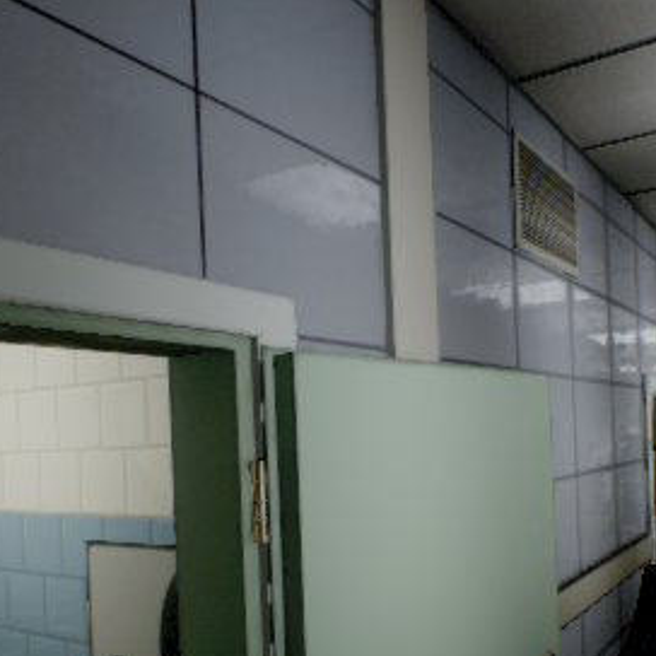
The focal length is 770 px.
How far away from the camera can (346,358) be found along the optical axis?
6.08 feet

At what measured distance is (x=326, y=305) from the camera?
6.69 ft

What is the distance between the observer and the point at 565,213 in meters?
4.00

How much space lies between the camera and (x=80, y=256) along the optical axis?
133 cm

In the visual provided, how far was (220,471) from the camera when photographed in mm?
1676

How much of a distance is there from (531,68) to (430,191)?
1039 millimetres

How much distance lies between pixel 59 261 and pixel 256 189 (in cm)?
65

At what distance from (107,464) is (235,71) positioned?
1590mm

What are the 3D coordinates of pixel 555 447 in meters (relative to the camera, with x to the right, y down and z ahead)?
(1.05, 0.58, 3.61)

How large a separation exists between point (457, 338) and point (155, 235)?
1457mm

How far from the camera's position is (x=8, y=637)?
305 centimetres

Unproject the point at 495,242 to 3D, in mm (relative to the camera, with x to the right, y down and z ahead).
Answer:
(649, -305, 3151)

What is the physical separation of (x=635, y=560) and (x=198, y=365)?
12.5ft

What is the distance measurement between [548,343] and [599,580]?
1296 mm

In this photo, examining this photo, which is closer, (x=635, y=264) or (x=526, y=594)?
(x=526, y=594)

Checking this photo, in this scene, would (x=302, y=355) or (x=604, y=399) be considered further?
(x=604, y=399)

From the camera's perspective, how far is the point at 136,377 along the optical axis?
9.08ft

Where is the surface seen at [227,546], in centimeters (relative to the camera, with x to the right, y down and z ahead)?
(-22, 49, 165)

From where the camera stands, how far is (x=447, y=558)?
213cm

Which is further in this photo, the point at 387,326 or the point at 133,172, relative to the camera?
the point at 387,326

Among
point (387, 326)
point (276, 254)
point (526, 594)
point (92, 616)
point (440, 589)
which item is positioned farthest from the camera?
point (92, 616)

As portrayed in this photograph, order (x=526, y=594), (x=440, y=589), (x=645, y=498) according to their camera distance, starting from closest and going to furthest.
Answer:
1. (x=440, y=589)
2. (x=526, y=594)
3. (x=645, y=498)

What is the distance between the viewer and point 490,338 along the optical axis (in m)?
3.02
